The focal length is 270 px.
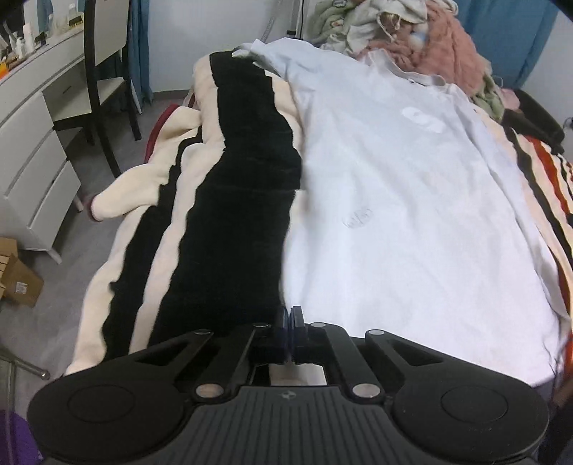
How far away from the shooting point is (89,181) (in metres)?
1.100

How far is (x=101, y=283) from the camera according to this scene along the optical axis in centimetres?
24.1

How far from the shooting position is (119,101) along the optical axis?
4.290ft

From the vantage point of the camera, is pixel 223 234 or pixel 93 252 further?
pixel 93 252

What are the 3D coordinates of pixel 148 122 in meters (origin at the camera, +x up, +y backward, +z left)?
(0.793, -1.377, 0.886)

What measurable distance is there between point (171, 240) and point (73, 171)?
3.662 ft

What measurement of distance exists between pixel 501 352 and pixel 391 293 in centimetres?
17.2

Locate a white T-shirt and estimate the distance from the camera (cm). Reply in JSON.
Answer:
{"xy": [412, 200], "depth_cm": 30.1}

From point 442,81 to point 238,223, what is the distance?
681 mm

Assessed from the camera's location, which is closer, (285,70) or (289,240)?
(289,240)

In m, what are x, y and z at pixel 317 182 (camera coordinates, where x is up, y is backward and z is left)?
(0.069, -0.272, -0.030)

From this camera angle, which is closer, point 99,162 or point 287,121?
point 287,121

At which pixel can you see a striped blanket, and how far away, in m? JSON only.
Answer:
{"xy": [233, 200], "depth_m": 0.236}

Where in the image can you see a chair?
[109, 35]

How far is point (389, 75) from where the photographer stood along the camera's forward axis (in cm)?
51.0

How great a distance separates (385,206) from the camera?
0.930ft

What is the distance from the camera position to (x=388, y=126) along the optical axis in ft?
1.292

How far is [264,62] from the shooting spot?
39.7cm

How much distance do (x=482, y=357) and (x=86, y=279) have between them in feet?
4.010

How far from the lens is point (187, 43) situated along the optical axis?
121.5 centimetres

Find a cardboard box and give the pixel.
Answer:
(16,283)
